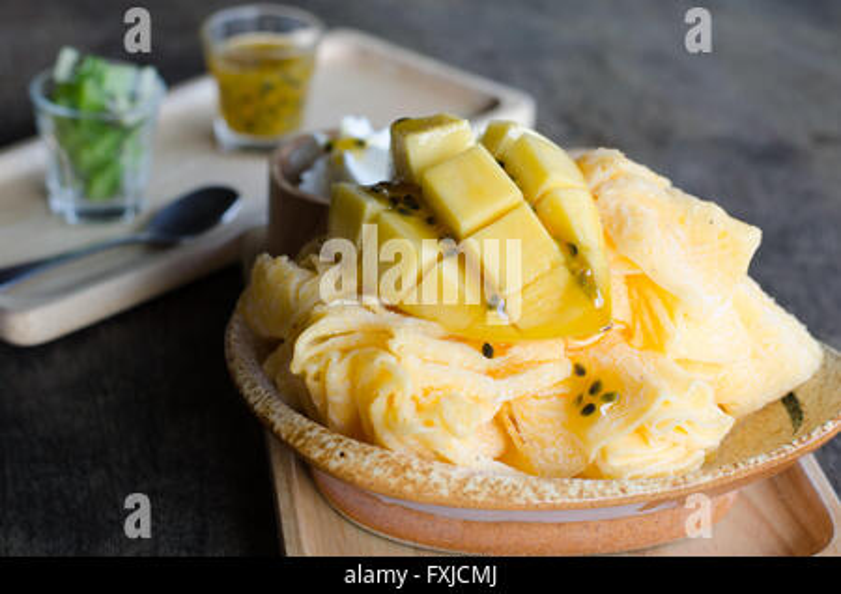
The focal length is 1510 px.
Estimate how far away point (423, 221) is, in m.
0.425
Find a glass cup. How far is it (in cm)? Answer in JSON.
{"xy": [96, 155], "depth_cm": 61.3}
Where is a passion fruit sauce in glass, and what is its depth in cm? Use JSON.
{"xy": [262, 84], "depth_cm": 68.4}
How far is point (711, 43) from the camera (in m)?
0.888
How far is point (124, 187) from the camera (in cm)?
62.5
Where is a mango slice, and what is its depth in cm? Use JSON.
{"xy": [486, 226], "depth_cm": 41.4}
